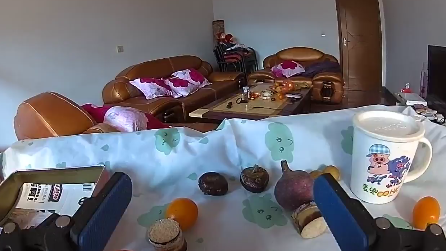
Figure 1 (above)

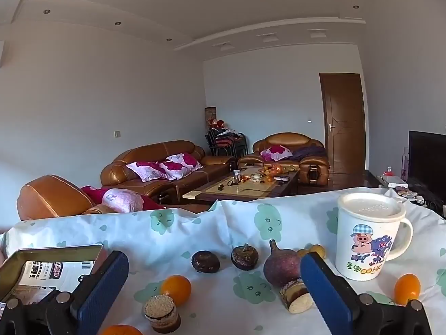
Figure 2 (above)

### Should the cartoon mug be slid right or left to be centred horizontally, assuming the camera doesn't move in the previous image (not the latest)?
left

